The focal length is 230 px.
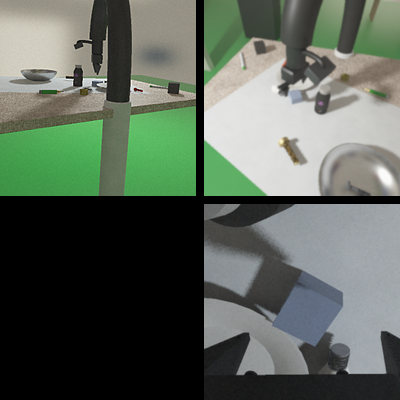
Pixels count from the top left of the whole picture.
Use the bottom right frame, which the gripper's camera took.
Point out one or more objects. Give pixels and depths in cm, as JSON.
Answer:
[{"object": "block", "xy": [309, 309], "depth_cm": 17.2}]

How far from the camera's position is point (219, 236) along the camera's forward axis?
182 millimetres

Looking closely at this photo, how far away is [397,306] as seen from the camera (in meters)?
0.185

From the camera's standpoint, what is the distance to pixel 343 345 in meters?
0.199

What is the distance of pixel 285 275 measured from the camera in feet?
0.618

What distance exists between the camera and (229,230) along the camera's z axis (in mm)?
179

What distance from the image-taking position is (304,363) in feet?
0.667
